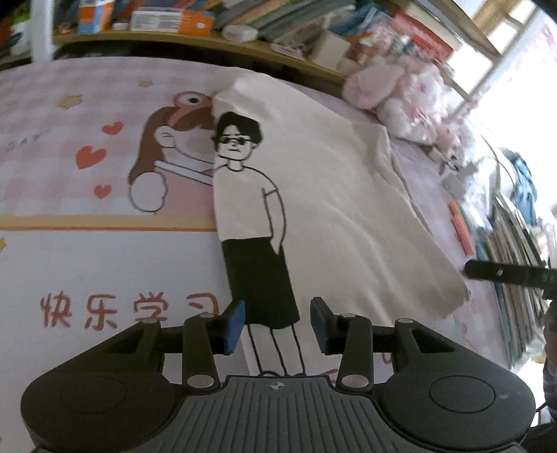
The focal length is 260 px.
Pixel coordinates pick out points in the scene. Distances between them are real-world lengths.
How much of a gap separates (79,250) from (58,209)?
0.05 metres

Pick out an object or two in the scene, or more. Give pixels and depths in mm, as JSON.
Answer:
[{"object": "pink printed table cover", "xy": [83, 208], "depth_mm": 174}, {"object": "white T-shirt", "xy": [334, 208], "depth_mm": 255}]

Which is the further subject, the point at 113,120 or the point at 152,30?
the point at 152,30

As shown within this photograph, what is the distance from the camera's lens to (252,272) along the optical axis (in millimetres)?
192

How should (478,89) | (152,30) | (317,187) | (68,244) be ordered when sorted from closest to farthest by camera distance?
(68,244), (317,187), (152,30), (478,89)

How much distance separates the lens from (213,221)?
0.21m

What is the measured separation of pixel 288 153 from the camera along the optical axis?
27.0 cm

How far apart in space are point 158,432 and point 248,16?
56.4 centimetres

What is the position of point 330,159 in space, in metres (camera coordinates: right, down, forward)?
(0.061, -0.078, 0.298)

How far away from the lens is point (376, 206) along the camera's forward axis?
28.9cm

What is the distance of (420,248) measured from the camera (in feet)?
0.87

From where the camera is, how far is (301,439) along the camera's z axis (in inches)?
1.54

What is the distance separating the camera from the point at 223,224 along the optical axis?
0.677 feet

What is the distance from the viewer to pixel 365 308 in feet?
0.67

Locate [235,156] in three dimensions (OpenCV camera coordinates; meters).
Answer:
(-0.039, -0.064, 0.235)

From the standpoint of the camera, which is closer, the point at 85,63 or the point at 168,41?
the point at 85,63

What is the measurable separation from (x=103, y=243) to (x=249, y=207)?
122 mm

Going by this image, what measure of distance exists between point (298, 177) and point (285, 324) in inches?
5.68
